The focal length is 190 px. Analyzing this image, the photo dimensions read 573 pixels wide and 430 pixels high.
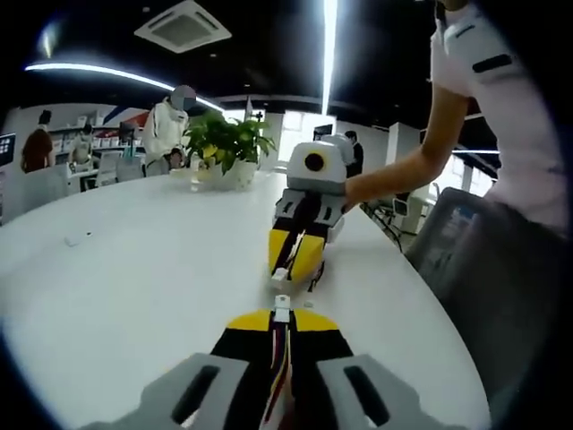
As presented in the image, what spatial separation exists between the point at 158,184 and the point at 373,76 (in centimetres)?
375.6

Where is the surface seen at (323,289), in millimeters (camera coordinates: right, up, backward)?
(44, -79, -208)

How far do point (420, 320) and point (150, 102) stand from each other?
6.63 m

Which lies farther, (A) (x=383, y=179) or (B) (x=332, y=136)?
(A) (x=383, y=179)

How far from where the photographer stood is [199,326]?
132 mm

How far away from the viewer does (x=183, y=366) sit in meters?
0.04

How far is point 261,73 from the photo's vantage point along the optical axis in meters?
3.09

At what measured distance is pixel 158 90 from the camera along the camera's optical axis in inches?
128.39

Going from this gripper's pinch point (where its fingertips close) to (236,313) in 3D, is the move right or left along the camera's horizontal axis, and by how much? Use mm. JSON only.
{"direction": "left", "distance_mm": 43}

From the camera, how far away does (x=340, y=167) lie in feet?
0.71

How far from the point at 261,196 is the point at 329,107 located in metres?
4.93

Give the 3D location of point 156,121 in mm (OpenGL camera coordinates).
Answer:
(-992, 772, -1039)

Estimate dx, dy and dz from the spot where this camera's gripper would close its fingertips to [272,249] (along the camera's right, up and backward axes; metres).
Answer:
(-0.010, 0.025, -0.052)

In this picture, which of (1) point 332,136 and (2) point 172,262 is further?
(1) point 332,136

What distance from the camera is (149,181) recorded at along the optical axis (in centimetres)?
79.6

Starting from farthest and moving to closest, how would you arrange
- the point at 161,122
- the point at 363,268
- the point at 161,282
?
the point at 161,122, the point at 363,268, the point at 161,282

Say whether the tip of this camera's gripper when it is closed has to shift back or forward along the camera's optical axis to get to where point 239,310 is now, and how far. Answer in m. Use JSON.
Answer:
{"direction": "forward", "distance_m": 0.037}

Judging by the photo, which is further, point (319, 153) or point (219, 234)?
point (219, 234)

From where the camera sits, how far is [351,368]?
0.165 feet

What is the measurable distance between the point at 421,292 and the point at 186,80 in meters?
5.39

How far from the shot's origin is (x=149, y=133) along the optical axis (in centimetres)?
103.7

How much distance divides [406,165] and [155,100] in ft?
20.72

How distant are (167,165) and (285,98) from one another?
4377 mm

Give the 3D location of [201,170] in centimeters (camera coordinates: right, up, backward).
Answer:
(-32.4, 20.0, -66.2)

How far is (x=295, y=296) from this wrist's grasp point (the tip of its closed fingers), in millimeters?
75

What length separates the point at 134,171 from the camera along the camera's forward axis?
1931 millimetres

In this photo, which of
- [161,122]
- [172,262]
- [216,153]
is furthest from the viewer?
[161,122]
